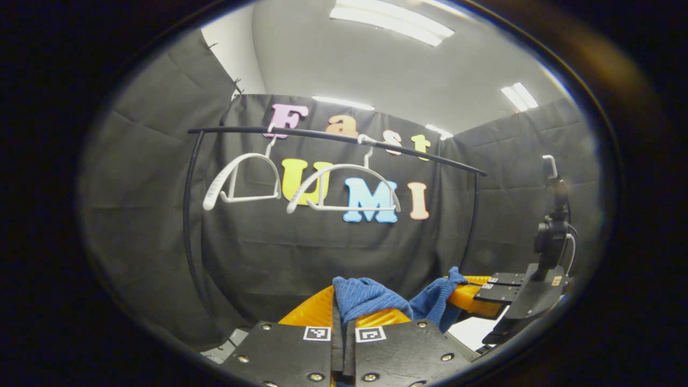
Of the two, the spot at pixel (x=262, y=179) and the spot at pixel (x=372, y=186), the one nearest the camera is the spot at pixel (x=262, y=179).
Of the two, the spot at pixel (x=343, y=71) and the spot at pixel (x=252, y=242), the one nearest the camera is the spot at pixel (x=252, y=242).
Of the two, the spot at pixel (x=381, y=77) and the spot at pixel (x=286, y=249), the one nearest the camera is the spot at pixel (x=286, y=249).
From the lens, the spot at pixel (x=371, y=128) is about 112.5cm away.
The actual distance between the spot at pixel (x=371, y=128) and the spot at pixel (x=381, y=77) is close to 154.3cm.
